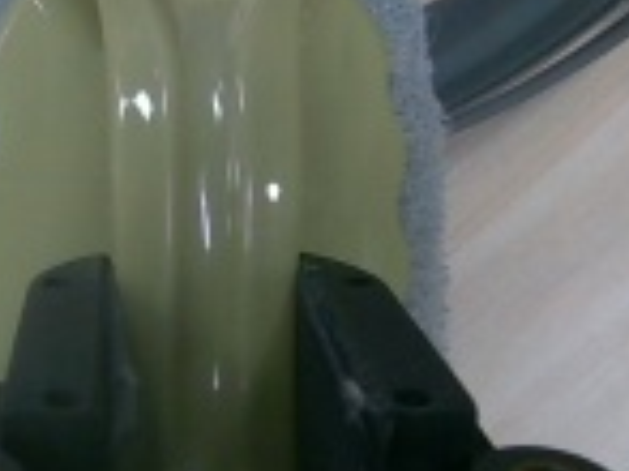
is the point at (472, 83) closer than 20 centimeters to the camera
No
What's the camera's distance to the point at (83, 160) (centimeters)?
The depth is 10.6 centimeters.
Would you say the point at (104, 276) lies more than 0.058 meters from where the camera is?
Yes
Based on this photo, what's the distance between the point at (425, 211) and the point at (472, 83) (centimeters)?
roughly 11.7 centimeters
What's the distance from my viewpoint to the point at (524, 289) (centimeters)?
25.9 centimeters or so.
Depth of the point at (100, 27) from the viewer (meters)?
The camera is 0.103 meters from the point at (100, 27).
